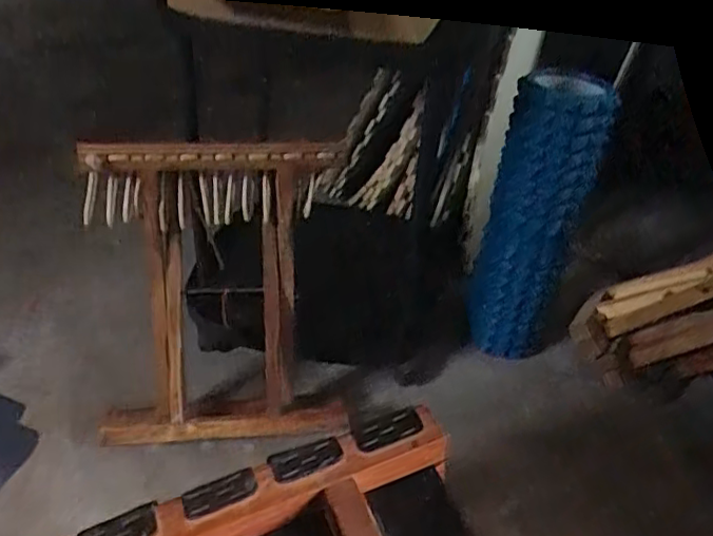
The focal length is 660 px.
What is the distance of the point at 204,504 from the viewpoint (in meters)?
0.421

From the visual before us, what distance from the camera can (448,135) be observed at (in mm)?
1176

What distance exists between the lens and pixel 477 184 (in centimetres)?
122.7

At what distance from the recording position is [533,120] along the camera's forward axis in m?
0.918

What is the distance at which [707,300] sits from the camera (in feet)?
3.294

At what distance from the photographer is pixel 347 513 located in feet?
1.376

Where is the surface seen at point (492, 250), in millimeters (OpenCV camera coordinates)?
(208, -27, 1012)

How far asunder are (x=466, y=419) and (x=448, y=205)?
1.552 ft

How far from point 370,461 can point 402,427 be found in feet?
0.110

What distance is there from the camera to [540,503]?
87.1 centimetres

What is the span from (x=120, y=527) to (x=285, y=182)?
0.529 metres

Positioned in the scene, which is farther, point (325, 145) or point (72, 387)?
point (72, 387)

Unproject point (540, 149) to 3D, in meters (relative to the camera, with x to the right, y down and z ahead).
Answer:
(0.259, -0.167, 0.932)

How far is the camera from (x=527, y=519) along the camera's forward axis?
85.7 centimetres

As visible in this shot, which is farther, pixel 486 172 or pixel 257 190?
pixel 486 172

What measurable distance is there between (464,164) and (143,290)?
0.628 meters

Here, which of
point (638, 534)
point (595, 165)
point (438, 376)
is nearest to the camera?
point (638, 534)

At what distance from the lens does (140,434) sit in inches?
34.24

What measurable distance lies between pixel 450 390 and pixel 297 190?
1.317 feet

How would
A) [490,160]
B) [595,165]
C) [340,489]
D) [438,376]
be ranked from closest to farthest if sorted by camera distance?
1. [340,489]
2. [595,165]
3. [438,376]
4. [490,160]

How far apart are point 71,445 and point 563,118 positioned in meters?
0.793

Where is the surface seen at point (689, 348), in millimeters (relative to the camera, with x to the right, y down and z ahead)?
(511, 124, 1016)

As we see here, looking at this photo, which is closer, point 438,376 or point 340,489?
point 340,489
